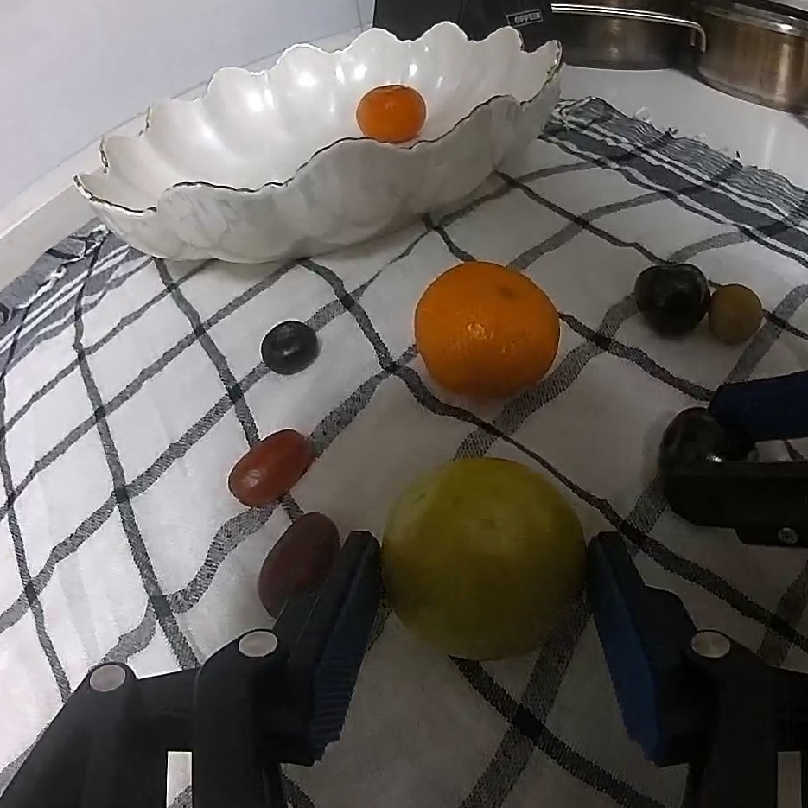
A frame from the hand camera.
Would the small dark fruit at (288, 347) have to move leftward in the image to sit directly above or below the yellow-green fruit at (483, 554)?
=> no
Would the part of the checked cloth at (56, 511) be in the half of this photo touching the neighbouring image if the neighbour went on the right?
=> no
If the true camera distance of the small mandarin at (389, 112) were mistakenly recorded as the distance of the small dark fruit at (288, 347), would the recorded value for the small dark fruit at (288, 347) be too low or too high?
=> too high
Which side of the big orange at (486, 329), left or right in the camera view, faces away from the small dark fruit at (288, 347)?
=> right
